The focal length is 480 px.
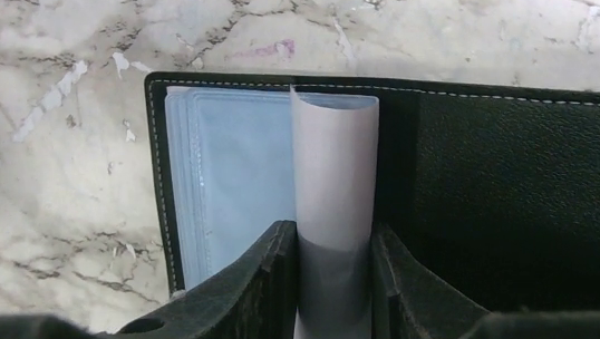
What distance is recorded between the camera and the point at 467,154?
12.7 cm

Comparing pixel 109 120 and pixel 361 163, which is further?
pixel 109 120

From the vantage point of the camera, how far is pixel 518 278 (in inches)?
5.07

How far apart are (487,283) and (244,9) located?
114 millimetres

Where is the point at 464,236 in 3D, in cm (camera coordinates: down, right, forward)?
(1.9, 4.7, 13.3)

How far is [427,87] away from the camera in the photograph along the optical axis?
134mm

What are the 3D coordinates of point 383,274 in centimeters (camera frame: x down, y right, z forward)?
(2.3, 1.8, 10.4)

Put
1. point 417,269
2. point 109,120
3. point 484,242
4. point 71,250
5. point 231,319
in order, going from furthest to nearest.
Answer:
point 71,250
point 109,120
point 484,242
point 417,269
point 231,319

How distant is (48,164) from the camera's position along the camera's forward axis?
0.720 feet

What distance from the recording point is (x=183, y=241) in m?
0.183

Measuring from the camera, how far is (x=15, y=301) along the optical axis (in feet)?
0.838

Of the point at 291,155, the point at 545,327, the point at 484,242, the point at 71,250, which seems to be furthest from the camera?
the point at 71,250

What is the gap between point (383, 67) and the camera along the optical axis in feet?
0.469

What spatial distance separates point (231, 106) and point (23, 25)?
0.107 metres

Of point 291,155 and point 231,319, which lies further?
point 291,155

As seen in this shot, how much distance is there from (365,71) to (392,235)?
5.1cm

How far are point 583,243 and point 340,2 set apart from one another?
3.78 inches

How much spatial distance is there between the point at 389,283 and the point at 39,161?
0.184 meters

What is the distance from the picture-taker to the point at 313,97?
132 mm

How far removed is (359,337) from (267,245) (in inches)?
1.70

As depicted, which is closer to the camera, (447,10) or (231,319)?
(231,319)

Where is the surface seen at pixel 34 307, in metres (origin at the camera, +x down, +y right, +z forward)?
(0.068, -0.129, 0.250)

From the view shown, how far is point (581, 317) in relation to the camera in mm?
31
